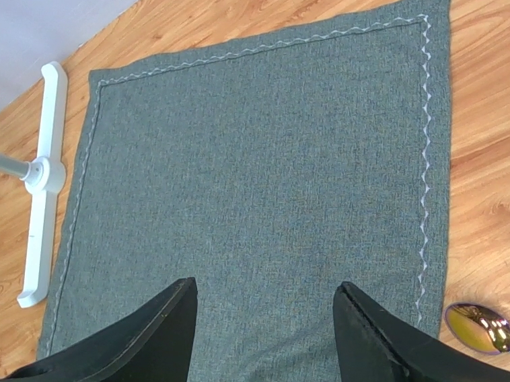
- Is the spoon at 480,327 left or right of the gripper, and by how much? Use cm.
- right by 16.6 centimetres
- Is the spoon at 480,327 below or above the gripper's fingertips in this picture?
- below
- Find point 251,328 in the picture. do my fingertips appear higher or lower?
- higher
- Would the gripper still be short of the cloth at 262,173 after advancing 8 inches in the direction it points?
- yes
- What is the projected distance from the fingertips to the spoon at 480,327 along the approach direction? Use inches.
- 2.9 inches
